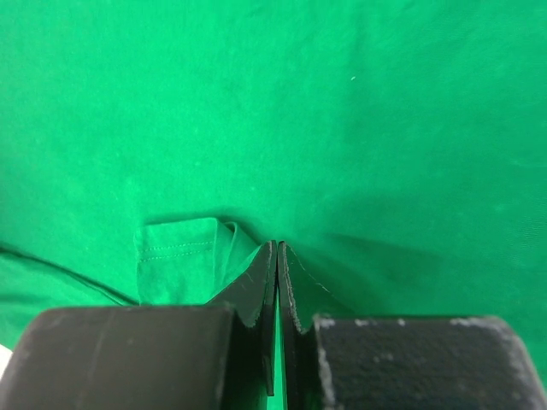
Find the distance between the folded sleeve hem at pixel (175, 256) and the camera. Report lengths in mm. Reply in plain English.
The camera is 204 millimetres from the folded sleeve hem at pixel (175, 256).
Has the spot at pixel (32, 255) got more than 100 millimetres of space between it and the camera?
yes
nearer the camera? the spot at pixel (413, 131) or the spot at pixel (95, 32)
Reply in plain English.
Closer: the spot at pixel (413, 131)
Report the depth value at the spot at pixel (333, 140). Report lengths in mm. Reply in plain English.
Estimated at 154 millimetres.
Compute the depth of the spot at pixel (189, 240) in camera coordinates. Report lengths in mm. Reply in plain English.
Estimated at 197 millimetres.
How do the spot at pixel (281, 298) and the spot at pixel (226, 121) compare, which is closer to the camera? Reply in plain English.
The spot at pixel (281, 298) is nearer.
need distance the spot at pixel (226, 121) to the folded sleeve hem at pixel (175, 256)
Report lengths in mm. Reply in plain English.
I'd say 87 millimetres.
